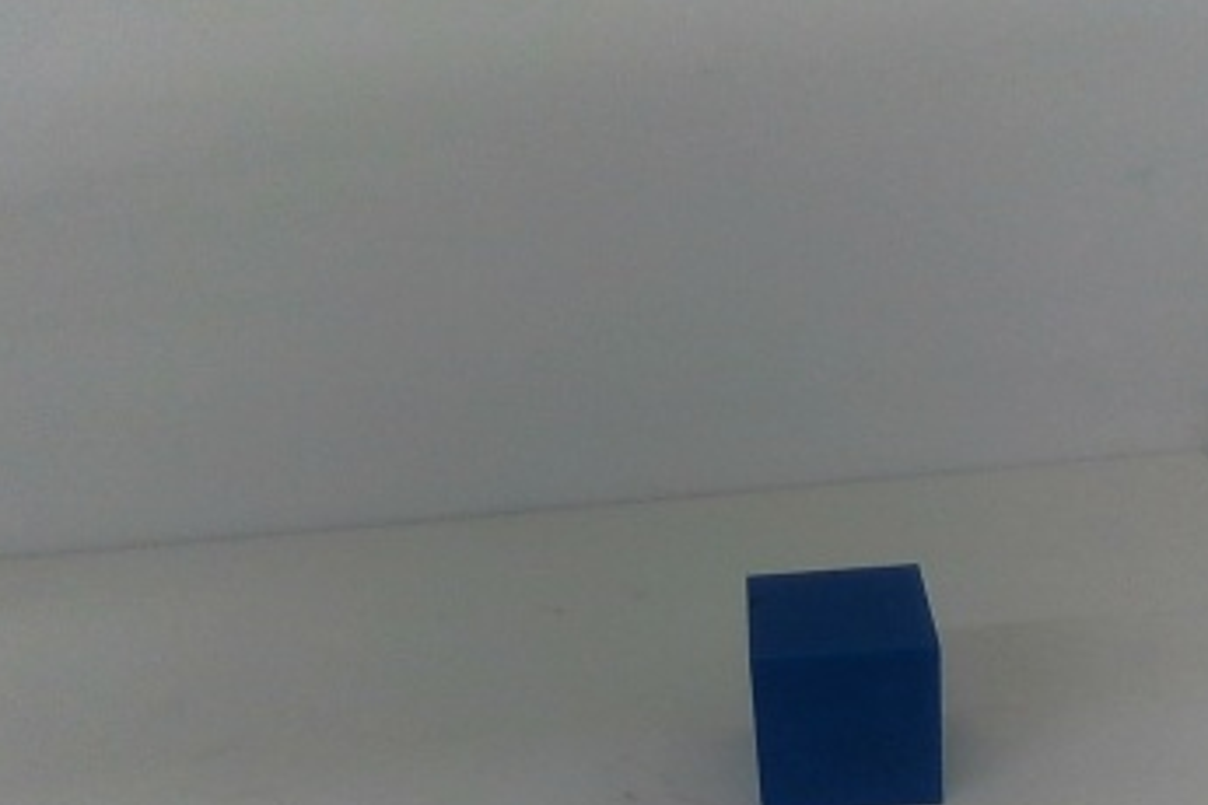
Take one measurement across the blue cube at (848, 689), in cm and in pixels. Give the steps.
Actual span: about 5.0 cm
Edges: (755, 696), (941, 683)
Span in the image = sqrt((941 - 755)^2 + (696 - 683)^2) = 186 px
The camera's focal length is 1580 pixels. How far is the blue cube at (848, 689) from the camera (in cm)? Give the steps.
Depth = focal length * actual span / span in the image = 1580 * 5.0 / 186 = 42.5 cm
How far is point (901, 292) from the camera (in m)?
0.63
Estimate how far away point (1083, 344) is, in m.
0.65
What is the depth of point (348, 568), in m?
0.63
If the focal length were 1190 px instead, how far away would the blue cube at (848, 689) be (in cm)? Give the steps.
Depth = focal length * actual span / span in the image = 1190 * 5.0 / 186 = 32.0 cm
